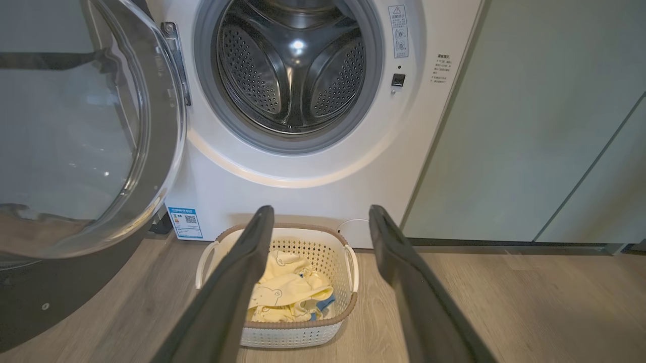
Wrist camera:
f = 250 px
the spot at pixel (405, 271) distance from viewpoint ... 7.4 cm
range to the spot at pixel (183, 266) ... 64.6 cm
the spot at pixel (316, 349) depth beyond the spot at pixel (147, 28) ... 24.6 cm
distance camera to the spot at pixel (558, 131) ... 51.9 cm
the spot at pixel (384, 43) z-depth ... 43.4 cm
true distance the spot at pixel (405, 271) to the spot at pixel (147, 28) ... 34.7 cm
